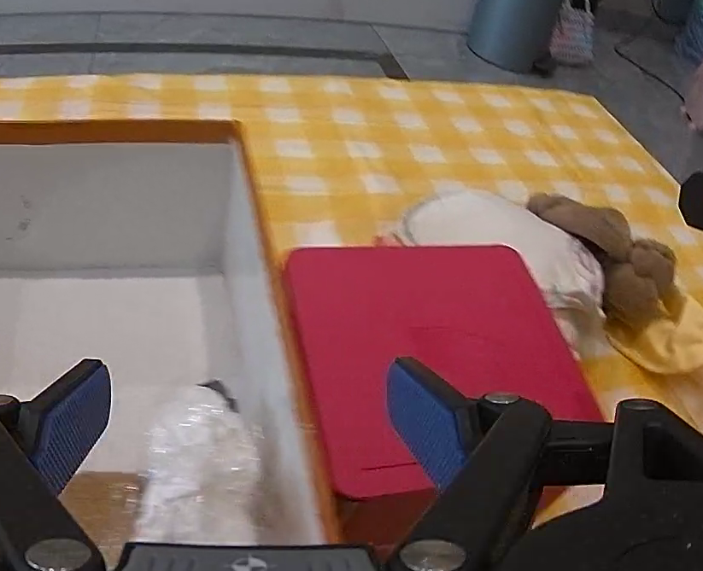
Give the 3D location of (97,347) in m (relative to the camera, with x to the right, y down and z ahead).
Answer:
(-0.144, 0.038, 0.347)

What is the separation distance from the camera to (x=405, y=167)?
53.9cm

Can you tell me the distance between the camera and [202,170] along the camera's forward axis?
1.131 ft

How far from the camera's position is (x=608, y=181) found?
59.8 cm

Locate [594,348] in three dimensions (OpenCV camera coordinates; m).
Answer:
(0.175, 0.047, 0.434)

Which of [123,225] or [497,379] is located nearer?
[497,379]

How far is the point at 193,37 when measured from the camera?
1.495 meters

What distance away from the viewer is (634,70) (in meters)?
1.994

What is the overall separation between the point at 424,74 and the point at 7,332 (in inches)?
56.53

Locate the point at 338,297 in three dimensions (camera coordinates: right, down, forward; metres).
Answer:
(-0.005, 0.005, 0.262)

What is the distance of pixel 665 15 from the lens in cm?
228.6

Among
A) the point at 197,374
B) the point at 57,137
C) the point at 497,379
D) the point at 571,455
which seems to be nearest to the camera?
the point at 571,455

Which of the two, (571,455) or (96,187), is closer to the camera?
(571,455)

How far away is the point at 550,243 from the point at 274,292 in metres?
0.218

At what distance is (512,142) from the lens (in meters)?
0.607

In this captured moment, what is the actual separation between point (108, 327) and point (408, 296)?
189 mm

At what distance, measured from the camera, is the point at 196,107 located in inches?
21.26

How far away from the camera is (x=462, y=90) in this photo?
0.675 metres

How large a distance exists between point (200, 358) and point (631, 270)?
0.971ft

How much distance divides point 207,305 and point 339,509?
0.206 metres

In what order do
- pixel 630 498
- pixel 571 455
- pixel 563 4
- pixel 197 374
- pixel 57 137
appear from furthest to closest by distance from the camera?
pixel 563 4 → pixel 197 374 → pixel 57 137 → pixel 571 455 → pixel 630 498

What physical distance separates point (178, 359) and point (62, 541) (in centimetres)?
30.1

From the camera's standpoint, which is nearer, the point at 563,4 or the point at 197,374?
the point at 197,374
